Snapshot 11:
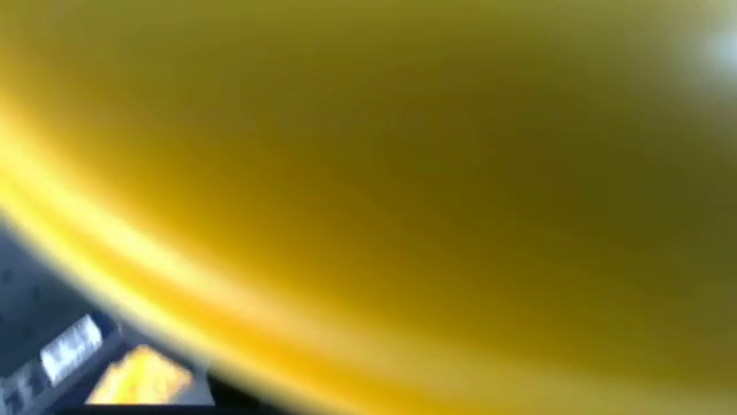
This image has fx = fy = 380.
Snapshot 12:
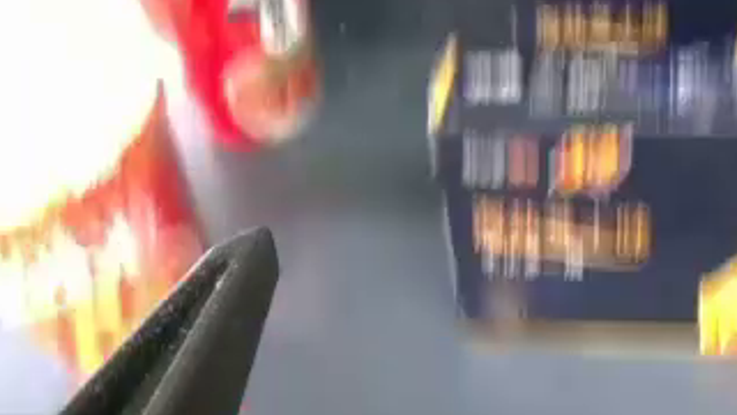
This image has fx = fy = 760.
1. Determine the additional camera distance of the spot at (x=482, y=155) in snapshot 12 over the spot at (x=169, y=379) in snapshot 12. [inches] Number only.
4.7
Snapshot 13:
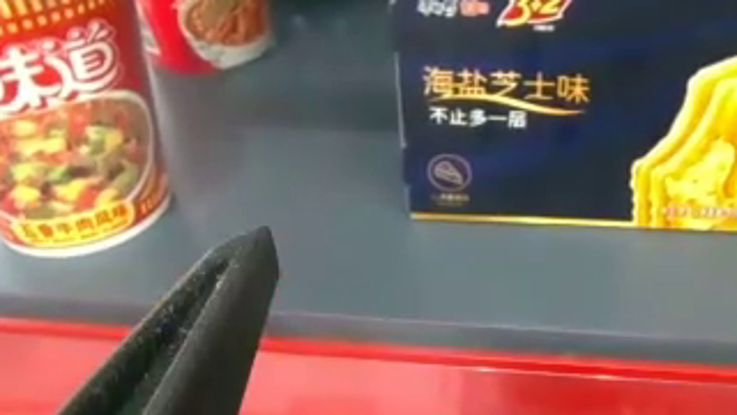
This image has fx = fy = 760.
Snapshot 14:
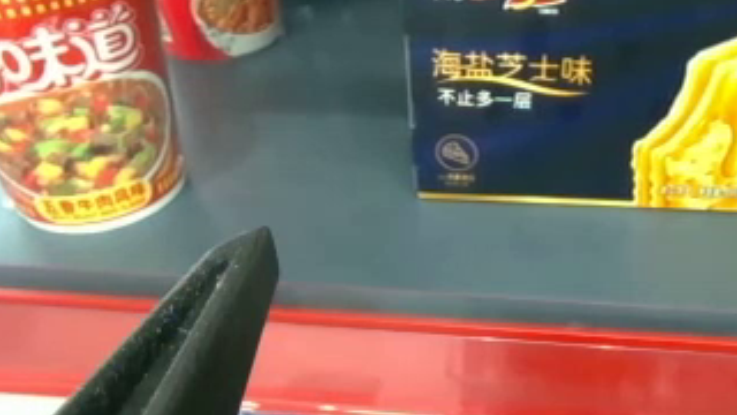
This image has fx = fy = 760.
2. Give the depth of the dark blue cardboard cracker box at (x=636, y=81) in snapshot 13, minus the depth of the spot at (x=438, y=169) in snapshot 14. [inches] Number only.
-1.9
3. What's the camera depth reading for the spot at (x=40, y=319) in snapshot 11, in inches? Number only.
9.9
